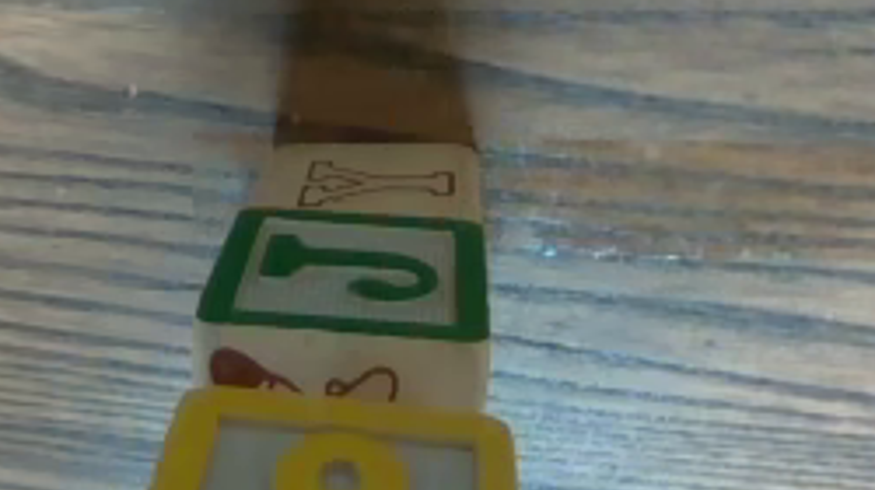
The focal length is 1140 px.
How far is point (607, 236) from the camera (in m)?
0.17
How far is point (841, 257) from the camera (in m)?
0.16
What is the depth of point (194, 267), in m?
0.18
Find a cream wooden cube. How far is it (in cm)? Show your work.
Position in the image: (341, 302)
Opposite edges: (206, 294), (485, 316)
Span in the image = √((485 - 206)² + (316 - 294)²) = 280 px
Physical span ≈ 3.0 cm
Depth = focal length × physical span / span in the image = 1140 × 3.0 / 280 = 12.2 cm
